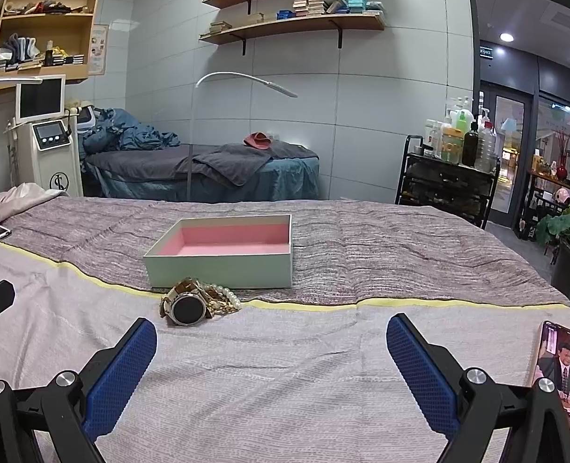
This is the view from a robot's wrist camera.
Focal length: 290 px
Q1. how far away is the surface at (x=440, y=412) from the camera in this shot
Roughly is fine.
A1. approximately 62 mm

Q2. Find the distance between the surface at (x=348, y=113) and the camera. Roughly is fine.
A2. approximately 1459 mm

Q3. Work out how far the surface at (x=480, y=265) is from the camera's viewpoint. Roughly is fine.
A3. approximately 431 mm

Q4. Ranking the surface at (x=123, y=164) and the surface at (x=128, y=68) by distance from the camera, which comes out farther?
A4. the surface at (x=128, y=68)

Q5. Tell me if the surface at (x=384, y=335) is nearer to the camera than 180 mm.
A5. no

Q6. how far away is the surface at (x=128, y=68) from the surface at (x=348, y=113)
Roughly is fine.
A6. approximately 2461 mm

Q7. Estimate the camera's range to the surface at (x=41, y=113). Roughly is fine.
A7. approximately 1139 mm

